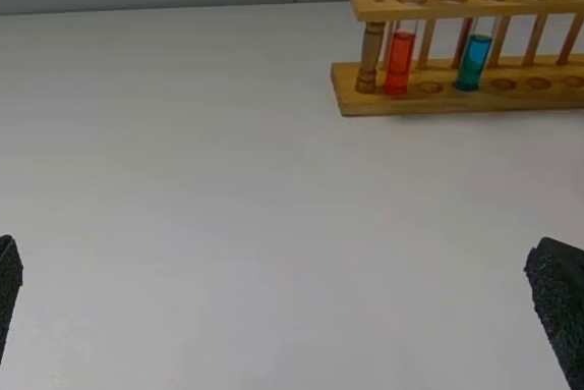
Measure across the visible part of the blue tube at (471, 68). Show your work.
Actual span ≈ 4.2 cm
Edges: (465, 90), (481, 35)
Apparent span = √((481 - 465)² + (90 - 35)²) = 57 px
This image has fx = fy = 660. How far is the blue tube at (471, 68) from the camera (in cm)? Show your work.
Distance = focal length · actual span / apparent span = 660 · 4.2 / 57 = 48.6 cm
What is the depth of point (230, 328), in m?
0.373
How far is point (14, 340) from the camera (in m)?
0.372
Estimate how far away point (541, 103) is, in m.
0.506
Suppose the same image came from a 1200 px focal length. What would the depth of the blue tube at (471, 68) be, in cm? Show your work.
Distance = focal length · actual span / apparent span = 1200 · 4.2 / 57 = 88.4 cm
